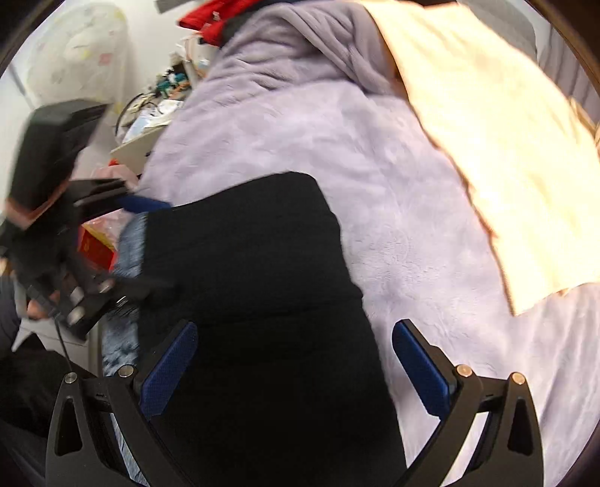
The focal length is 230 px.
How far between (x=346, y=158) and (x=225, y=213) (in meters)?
0.111

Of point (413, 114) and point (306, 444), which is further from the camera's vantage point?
point (413, 114)

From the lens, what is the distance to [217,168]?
18.9cm

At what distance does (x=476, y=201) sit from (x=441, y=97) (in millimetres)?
143

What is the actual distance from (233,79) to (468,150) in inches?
11.80

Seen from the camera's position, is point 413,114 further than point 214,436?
Yes

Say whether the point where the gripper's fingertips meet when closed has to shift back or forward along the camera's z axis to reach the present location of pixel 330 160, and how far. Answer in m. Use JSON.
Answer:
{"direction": "forward", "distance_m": 0.051}

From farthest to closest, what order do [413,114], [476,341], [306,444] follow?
[413,114], [476,341], [306,444]

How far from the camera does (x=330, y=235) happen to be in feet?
0.431

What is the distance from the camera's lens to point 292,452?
8.6 cm

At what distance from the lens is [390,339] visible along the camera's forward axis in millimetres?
123

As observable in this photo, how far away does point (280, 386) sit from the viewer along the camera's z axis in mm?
101

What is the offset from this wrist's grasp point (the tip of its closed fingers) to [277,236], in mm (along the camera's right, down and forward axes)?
(-11, -47, 0)

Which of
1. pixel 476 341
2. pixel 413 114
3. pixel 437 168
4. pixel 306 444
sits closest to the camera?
pixel 306 444

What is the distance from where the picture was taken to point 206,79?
24.6cm

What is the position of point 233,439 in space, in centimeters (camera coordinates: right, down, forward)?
(-3.2, 9.7, 9.0)

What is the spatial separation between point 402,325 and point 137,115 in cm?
95.7

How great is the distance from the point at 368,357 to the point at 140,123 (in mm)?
857

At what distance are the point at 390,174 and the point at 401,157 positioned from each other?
1.04 inches

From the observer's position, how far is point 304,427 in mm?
92

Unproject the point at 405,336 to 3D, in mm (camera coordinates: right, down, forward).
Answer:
(52, 37, 93)

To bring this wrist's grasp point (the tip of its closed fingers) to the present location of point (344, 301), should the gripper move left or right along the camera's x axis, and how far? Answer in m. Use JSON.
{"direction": "right", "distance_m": 0.024}

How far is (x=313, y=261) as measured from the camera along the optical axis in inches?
4.81

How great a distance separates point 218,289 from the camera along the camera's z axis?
121 millimetres

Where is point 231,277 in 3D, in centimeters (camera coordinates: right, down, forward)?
(-3.4, 1.2, 12.3)

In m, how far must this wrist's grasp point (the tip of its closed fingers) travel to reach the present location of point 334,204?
0.086

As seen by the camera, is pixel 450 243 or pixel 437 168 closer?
pixel 450 243
